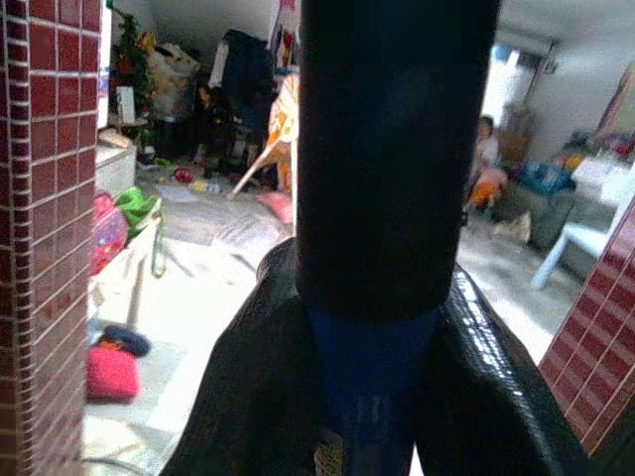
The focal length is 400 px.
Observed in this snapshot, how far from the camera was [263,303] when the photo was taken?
6.5 cm

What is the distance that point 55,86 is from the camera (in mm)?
456

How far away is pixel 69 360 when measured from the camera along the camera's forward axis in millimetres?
657

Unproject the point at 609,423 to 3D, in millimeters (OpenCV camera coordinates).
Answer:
(455, 300, 629)

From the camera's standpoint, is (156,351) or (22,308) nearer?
(22,308)

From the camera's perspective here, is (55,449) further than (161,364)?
No

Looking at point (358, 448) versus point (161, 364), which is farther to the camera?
point (161, 364)

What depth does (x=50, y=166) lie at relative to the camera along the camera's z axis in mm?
479

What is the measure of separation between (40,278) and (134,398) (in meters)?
0.65

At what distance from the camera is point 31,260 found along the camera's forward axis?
482mm

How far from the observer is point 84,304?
67.1 cm

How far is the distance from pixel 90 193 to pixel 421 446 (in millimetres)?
646

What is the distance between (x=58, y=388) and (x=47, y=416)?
0.130 feet

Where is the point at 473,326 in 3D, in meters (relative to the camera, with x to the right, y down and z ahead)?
(0.025, 0.015, 0.063)

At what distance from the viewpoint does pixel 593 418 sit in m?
0.66

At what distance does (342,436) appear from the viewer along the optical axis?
6.8 cm

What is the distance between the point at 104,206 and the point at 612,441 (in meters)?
1.04
